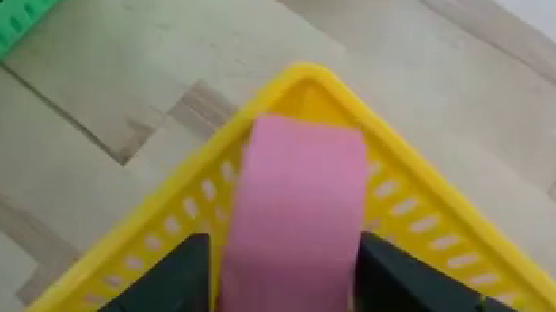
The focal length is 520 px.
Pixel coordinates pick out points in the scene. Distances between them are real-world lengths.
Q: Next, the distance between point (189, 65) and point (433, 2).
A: ~101 mm
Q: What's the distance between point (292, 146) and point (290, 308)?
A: The distance is about 31 mm.
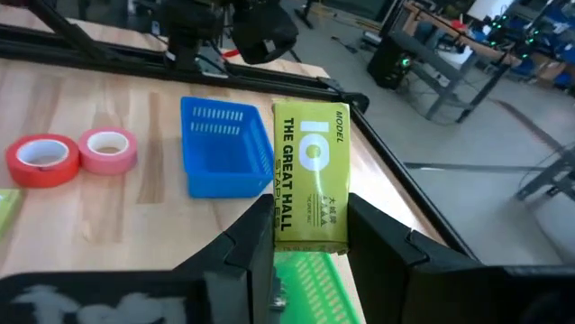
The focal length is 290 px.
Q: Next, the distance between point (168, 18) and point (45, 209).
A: ~342 mm
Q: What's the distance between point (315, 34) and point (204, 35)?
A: The distance is about 4054 mm.
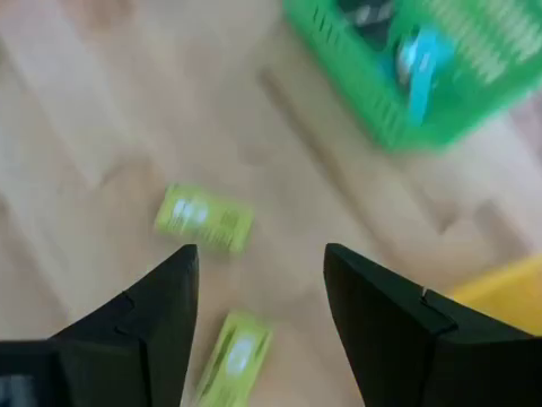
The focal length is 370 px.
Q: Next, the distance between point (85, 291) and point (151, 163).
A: ~87 mm
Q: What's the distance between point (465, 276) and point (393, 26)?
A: The distance is about 177 mm.
